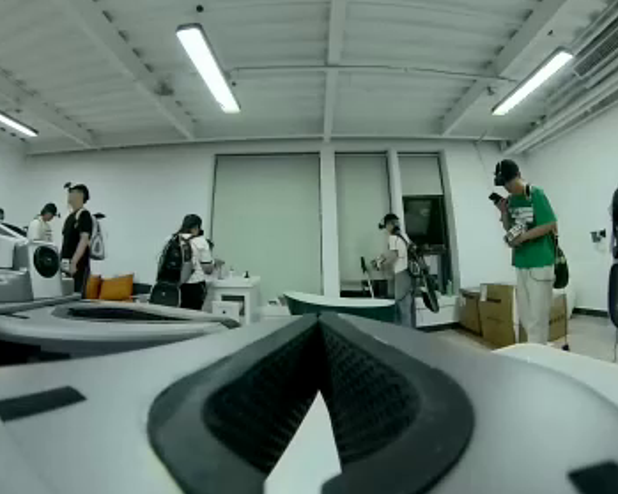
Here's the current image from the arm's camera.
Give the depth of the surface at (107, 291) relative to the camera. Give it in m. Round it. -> 3.45 m
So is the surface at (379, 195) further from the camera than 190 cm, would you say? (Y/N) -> Y
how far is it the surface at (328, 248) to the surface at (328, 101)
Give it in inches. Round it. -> 76 in
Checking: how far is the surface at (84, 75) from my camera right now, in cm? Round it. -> 211 cm
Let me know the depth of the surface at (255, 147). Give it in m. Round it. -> 3.76 m
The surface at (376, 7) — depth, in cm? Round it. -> 153 cm
